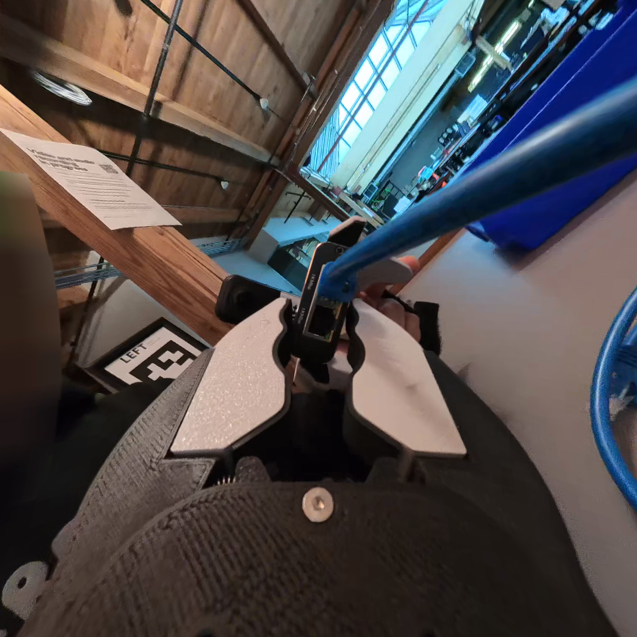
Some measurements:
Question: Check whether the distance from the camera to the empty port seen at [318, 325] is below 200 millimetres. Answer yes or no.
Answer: Yes

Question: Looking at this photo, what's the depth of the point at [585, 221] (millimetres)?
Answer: 258 millimetres

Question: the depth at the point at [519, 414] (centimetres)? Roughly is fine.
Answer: 17 centimetres

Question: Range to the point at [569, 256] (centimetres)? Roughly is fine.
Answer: 24 centimetres

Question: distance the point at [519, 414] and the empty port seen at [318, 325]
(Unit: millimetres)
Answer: 153 millimetres

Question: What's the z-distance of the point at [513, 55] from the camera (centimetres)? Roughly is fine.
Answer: 410 centimetres

